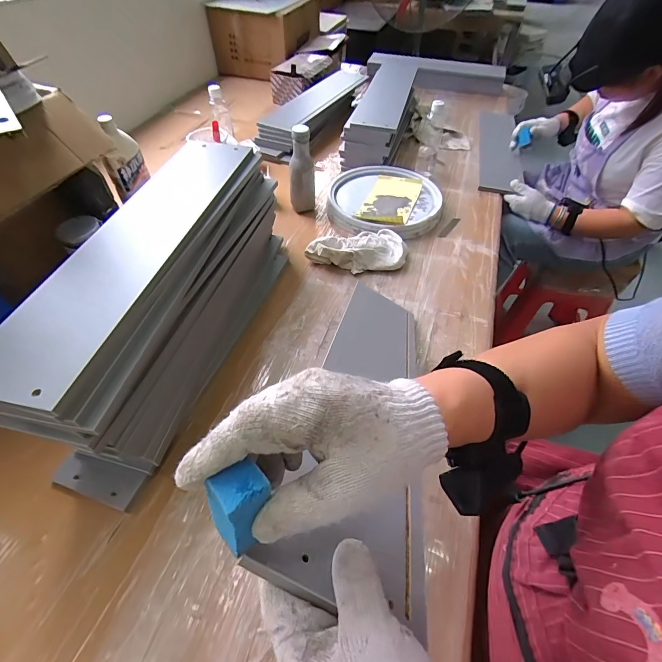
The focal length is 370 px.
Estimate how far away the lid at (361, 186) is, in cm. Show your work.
Opposite edges: (328, 192), (443, 208)
Physical span ≈ 31.1 cm
Span in the image = √((443 - 328)² + (208 - 192)²) = 116 px
Depth = focal length × physical span / span in the image = 370 × 31.1 / 116 = 99.2 cm
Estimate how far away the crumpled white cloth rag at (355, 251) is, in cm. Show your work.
Opposite edges: (306, 257), (406, 247)
Physical span ≈ 23.0 cm
Span in the image = √((406 - 306)² + (257 - 247)²) = 100 px
Depth = focal length × physical span / span in the image = 370 × 23.0 / 100 = 85.1 cm
